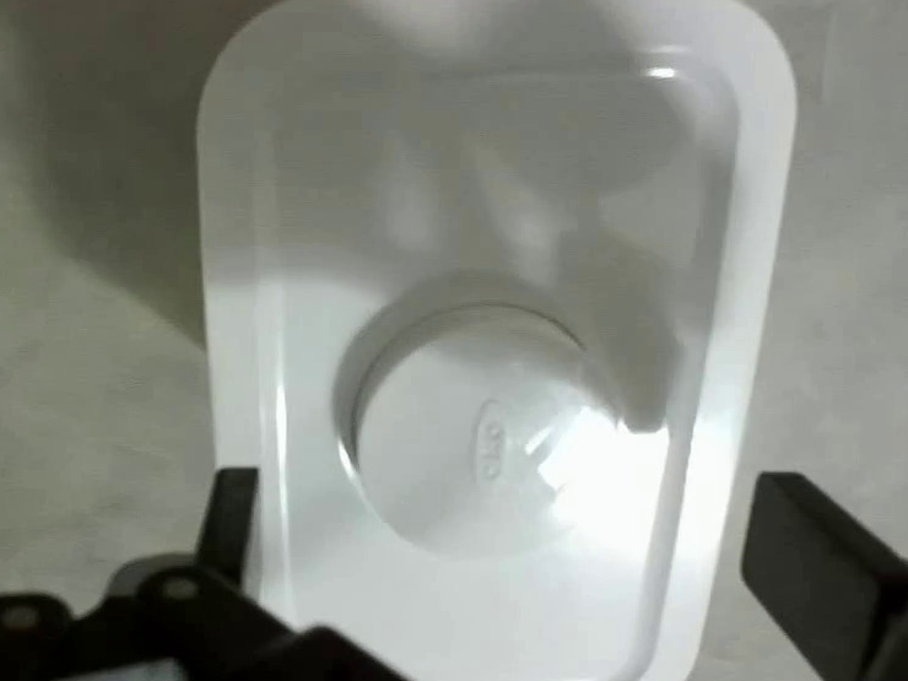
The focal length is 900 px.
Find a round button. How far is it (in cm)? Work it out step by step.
Pixel: (481, 390)
Edge pixels: (427, 549), (528, 311)
Span in the image = √((528 − 427)² + (549 − 311)²) = 259 px
Real span ≈ 5.3 cm
Depth = focal length × real span / span in the image = 900 × 5.3 / 259 = 18.4 cm
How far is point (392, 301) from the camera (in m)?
0.169
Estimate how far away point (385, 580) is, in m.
0.189
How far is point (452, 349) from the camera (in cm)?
17.1
